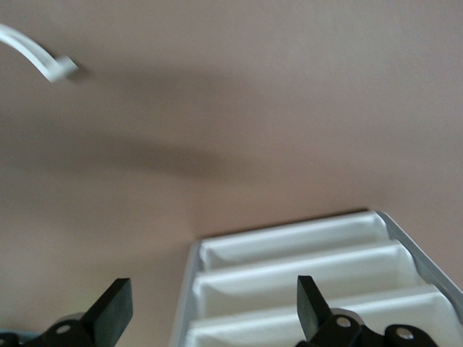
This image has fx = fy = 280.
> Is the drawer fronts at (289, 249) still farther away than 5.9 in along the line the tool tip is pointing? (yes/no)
yes
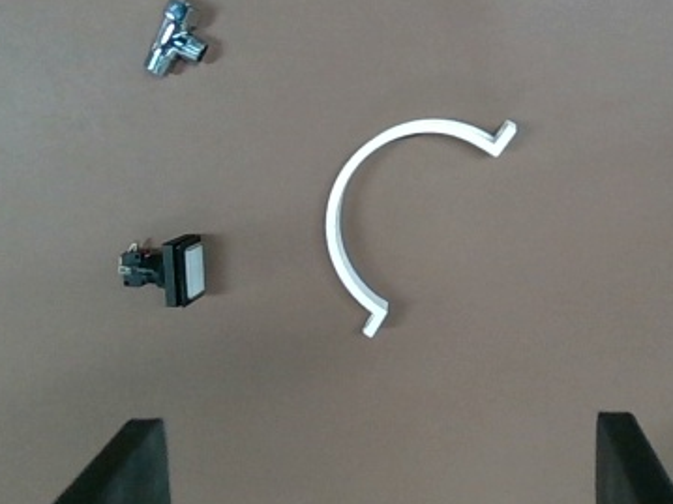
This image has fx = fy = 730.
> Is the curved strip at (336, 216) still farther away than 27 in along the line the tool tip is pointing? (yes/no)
no
